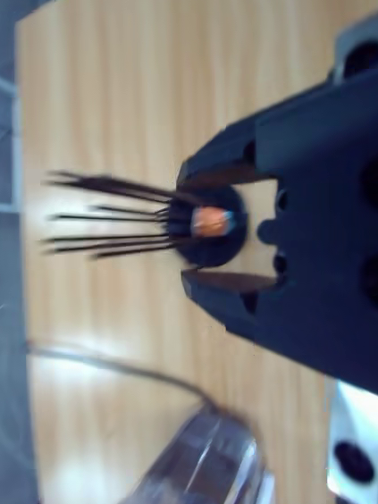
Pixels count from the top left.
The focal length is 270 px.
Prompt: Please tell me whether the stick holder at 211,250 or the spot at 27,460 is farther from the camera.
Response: The spot at 27,460.

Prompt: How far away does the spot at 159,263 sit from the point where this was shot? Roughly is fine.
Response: 36 centimetres.

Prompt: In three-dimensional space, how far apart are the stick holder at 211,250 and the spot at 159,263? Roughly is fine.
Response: 8 centimetres.

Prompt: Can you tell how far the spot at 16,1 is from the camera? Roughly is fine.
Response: 157 centimetres.

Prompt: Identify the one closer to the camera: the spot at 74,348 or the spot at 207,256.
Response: The spot at 207,256.

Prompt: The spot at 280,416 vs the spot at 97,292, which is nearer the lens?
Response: The spot at 280,416.

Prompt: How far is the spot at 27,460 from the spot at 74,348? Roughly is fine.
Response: 203 centimetres.

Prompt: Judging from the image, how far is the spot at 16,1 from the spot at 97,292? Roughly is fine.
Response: 226 centimetres.

